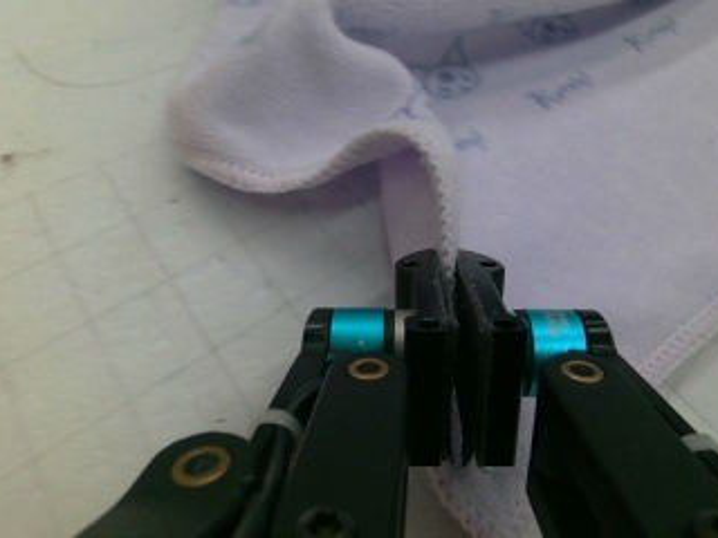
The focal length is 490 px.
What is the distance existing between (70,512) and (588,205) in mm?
140

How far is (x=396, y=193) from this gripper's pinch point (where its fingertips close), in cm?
3.0

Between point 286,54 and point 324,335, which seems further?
point 286,54

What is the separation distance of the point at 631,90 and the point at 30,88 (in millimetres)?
205

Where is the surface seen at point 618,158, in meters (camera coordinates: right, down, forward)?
(0.082, -0.035, 0.148)

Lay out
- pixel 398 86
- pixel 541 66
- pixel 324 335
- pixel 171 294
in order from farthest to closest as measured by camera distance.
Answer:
pixel 541 66, pixel 398 86, pixel 171 294, pixel 324 335

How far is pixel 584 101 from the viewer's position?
0.164 metres

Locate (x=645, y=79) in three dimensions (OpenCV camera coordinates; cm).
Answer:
(10.6, -7.0, 17.1)

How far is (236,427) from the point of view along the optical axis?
105 millimetres

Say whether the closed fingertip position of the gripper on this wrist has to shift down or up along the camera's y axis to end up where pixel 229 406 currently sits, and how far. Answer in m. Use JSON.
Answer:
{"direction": "down", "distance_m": 0.022}

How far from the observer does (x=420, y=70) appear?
0.168m

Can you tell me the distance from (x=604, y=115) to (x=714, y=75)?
5.8cm

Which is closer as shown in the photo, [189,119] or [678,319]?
[678,319]

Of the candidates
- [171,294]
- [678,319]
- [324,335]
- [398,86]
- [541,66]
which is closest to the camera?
[324,335]

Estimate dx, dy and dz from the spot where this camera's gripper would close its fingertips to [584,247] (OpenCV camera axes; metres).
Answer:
(0.039, -0.013, 0.008)

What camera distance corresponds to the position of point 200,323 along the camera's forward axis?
0.389 ft

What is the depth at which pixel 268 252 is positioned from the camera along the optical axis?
5.11 inches

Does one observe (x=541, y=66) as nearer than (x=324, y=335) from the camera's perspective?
No

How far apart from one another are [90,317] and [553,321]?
0.104 m

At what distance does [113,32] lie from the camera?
0.600ft

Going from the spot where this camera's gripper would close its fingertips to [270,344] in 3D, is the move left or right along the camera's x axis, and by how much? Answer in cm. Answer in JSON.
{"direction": "left", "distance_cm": 3.9}

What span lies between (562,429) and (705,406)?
6.9 centimetres

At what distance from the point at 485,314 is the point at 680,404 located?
66 millimetres

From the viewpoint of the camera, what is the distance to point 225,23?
17.7cm

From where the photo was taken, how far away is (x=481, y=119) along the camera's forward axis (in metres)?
0.158

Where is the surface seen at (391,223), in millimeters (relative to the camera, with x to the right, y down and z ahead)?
(8, -11, 119)

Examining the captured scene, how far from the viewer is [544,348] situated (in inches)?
2.99
